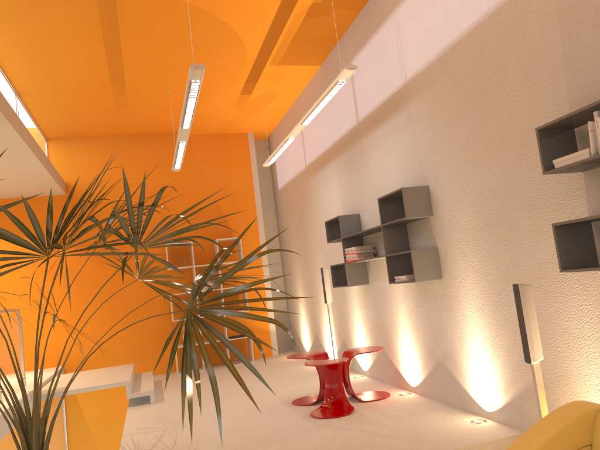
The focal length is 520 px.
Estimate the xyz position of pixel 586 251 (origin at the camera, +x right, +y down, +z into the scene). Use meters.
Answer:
(1.54, 0.14, 2.79)

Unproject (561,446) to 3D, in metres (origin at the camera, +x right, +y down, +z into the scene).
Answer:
(1.21, 1.03, 2.42)

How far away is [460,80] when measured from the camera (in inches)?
151

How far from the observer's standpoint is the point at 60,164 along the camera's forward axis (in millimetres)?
8153

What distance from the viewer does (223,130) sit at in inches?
346

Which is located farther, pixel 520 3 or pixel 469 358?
pixel 469 358

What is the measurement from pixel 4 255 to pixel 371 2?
634 cm

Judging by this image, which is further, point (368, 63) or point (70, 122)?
point (70, 122)

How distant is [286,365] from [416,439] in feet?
13.5

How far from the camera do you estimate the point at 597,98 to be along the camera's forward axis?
273 centimetres

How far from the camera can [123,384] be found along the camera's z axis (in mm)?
5859

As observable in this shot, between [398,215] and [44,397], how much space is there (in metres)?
4.24

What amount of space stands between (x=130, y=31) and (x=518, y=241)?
4158 millimetres

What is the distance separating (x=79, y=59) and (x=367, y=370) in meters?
4.72

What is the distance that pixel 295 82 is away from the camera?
23.2 ft

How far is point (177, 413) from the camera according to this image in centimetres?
529

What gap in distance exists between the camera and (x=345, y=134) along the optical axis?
6011 mm

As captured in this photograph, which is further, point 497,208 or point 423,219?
point 423,219

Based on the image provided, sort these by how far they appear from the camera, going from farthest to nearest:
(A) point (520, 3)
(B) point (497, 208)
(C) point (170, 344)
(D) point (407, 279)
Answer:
(C) point (170, 344), (D) point (407, 279), (B) point (497, 208), (A) point (520, 3)

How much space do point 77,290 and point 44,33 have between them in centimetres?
421

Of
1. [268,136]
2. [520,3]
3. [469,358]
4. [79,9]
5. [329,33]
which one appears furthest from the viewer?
[268,136]

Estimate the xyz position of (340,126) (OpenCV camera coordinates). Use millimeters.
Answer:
(481, -1167, 6142)

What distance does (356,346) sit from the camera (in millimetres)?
6248
